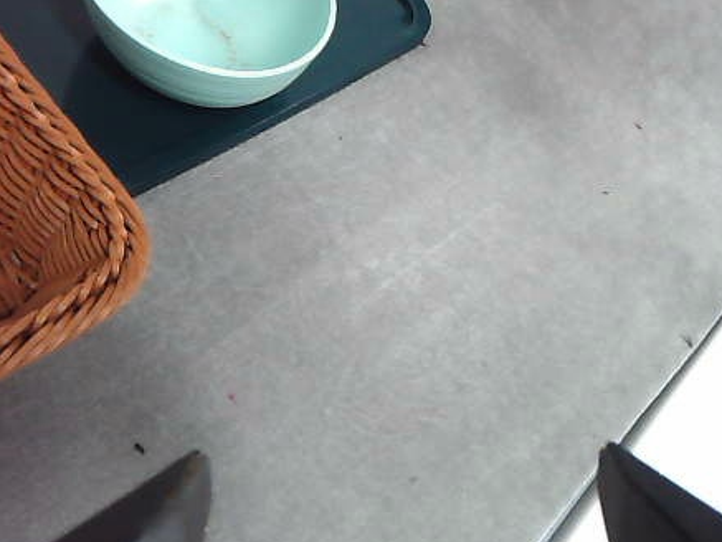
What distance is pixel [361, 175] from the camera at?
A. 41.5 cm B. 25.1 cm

A

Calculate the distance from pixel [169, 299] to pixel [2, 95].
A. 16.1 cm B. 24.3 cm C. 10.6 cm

C

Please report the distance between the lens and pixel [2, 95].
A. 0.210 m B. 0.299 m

B

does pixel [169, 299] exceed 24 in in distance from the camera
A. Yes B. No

B

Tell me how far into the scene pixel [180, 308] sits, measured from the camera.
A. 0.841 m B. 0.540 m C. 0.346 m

C

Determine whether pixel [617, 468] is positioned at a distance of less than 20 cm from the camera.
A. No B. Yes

B

